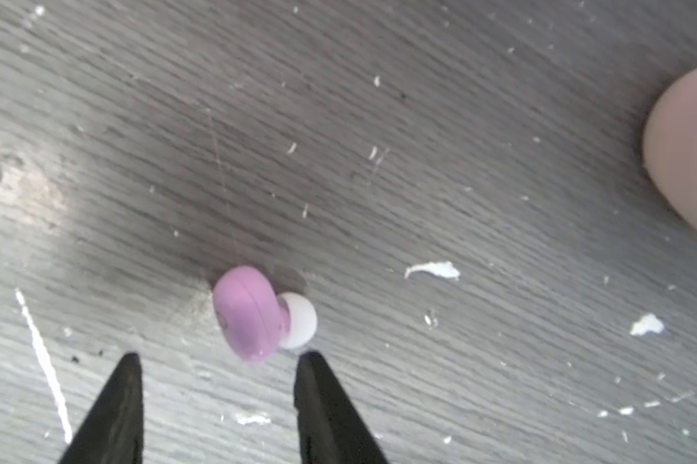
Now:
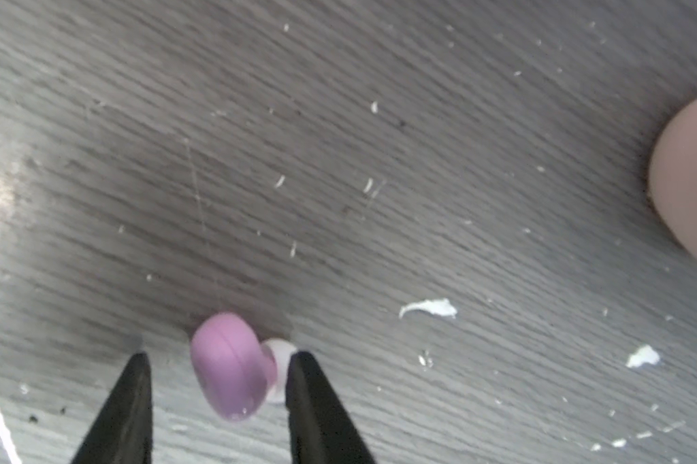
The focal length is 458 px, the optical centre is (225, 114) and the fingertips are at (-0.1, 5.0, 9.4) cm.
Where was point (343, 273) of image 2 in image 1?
[352, 235]
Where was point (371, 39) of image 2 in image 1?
[373, 19]
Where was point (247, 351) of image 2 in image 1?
[264, 302]
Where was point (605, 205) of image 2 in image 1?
[602, 175]
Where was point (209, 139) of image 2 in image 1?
[229, 109]
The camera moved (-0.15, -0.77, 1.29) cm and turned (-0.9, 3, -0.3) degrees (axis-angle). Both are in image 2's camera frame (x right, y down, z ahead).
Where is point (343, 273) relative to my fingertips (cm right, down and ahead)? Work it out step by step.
Same point in image 1: (352, 235)
Lens distortion: small
Corrected for the turn = (352, 235) rotated by (0.9, -3, 0.3) degrees = (325, 226)
Disparity in y = 226 − 273 = -47 px
Pixels from centre = 226 − 114 = 112 px
Depth = (focal length × move down − pixels from centre × move ahead) ÷ disparity = (458 × (-0.77) − 112 × 1.29) ÷ (-47) = (-352.66 − 144.48) ÷ (-47) = -497.14 ÷ (-47) = 10.6 cm
Right of the camera ≈ 2.8 cm
Down from the camera ≈ 3.5 cm
Offset = (right, down, depth) − fingertips = (2.8, 3.5, 10.6) − (-0.1, 5.0, 9.4) = (2.9, -1.5, 1.2) cm
Between the fingers? no
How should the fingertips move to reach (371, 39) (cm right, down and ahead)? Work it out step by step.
Same point in image 1: (373, 19)
Lens distortion: small
Corrected for the turn = (373, 19) rotated by (0.9, -3, 0.3) degrees = (348, 14)
Disparity in y = 14 − 39 = -25 px
Pixels from centre = 14 − 114 = -100 px
Depth = (focal length × move down − pixels from centre × move ahead) ÷ disparity = (458 × (-0.77) − (-100) × 1.29) ÷ (-25) = (-352.66 − (-129)) ÷ (-25) = -223.66 ÷ (-25) = 8.9 cm
Right of the camera = (x − centre x) × depth ÷ focal length = (371 − 225) × 8.9 ÷ 458 = 2.8 cm
Down from the camera = (y − centre y) × depth ÷ focal length = (39 − 114) × 8.9 ÷ 458 = -1.5 cm
Offset = (right, down, depth) − fingertips = (2.8, -1.5, 8.9) − (-0.1, 5.0, 9.4) = (2.9, -6.5, -0.5) cm
Between the fingers? no
